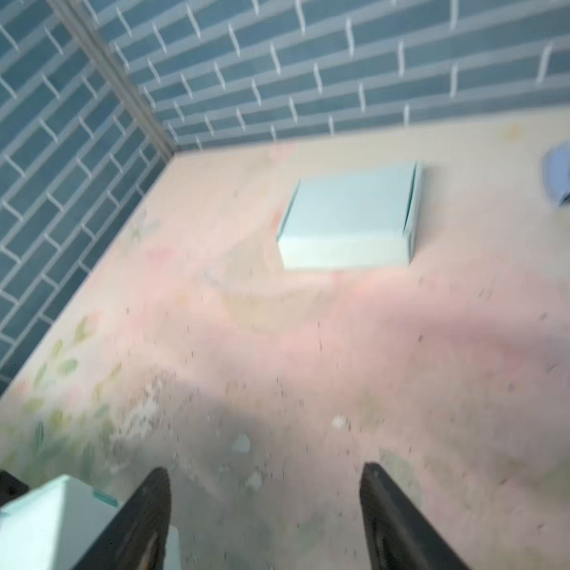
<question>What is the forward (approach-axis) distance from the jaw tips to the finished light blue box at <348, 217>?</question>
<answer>about 11.9 inches</answer>
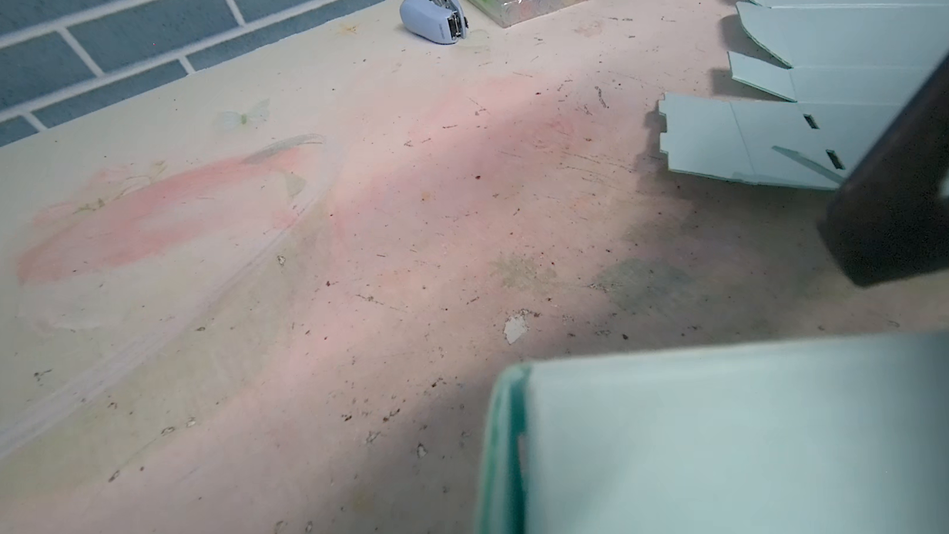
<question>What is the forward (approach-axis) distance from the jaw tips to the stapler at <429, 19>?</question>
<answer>about 13.6 inches</answer>
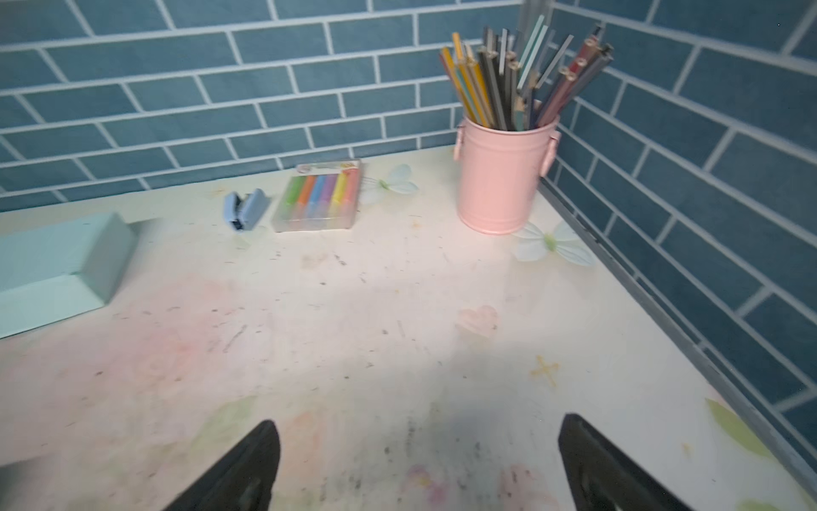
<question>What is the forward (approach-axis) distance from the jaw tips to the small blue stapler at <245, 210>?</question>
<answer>about 11.8 inches</answer>
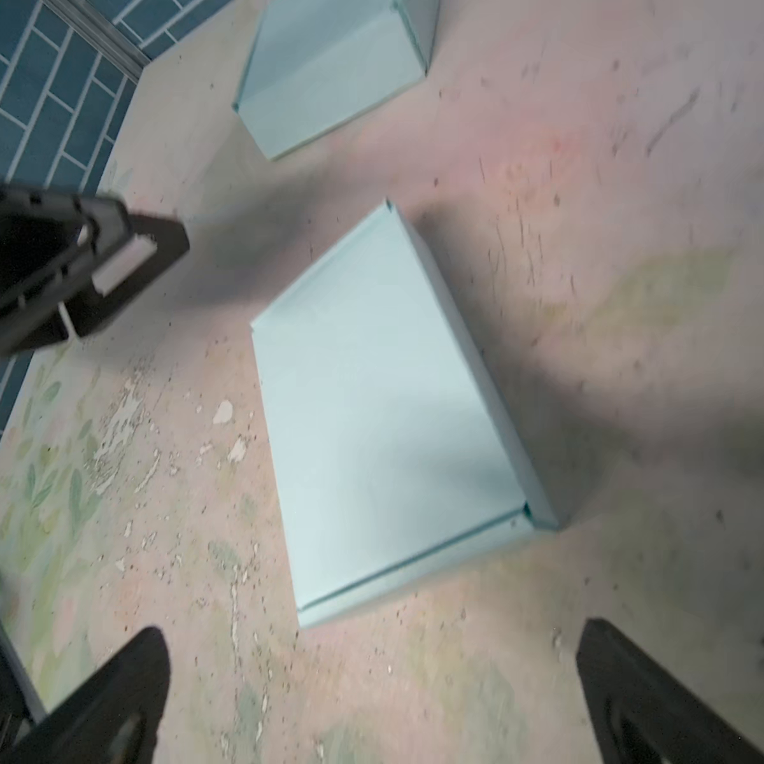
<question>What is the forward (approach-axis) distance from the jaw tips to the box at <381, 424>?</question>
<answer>about 3.5 inches</answer>
